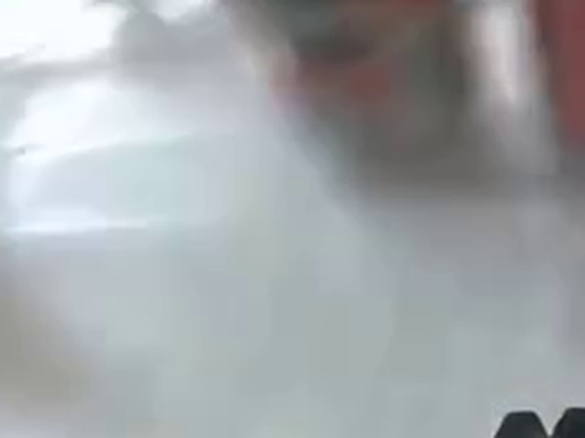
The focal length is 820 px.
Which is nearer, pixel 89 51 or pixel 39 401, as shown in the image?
pixel 39 401

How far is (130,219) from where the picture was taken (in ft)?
0.950

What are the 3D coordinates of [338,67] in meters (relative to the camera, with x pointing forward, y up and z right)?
(0.219, 0.039, 0.013)

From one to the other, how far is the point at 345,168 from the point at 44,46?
173mm

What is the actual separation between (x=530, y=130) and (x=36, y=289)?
0.164m

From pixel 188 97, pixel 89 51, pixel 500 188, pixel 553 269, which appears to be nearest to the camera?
pixel 553 269

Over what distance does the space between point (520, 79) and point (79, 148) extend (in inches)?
6.32

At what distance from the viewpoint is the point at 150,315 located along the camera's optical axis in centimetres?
25.8

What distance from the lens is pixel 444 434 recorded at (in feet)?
0.646

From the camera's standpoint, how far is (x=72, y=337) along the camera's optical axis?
26.4 cm

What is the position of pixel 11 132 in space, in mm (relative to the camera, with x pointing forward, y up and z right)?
(346, 31, -103)

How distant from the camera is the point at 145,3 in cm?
37.3

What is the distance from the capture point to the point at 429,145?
24.8 centimetres

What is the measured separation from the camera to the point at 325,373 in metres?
0.221

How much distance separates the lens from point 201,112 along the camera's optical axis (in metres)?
0.312

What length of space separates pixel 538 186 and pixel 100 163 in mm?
158

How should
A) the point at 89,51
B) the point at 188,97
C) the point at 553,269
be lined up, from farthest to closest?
the point at 89,51 → the point at 188,97 → the point at 553,269

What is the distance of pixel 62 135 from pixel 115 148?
0.028 meters

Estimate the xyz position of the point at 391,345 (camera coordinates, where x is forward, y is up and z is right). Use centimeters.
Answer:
(21.9, -3.4, 2.7)

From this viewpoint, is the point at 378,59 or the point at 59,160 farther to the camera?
the point at 59,160

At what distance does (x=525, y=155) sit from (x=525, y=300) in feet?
0.169

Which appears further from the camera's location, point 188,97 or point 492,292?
point 188,97

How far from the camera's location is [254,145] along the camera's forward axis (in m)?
0.291
